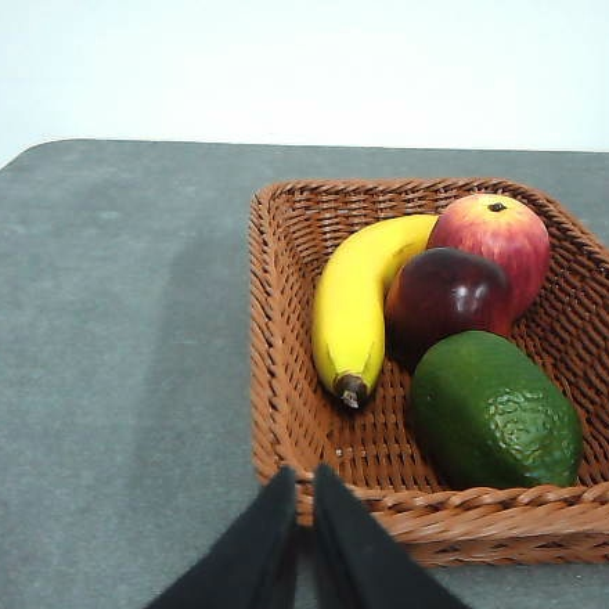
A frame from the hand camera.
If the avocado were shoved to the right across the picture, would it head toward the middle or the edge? the edge
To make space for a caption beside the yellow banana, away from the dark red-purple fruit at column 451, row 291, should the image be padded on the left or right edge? left
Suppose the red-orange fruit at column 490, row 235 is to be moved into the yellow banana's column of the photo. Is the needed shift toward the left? yes
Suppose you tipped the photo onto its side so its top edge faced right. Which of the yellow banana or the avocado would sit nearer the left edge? the avocado
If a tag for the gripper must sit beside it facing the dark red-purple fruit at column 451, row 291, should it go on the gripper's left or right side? right
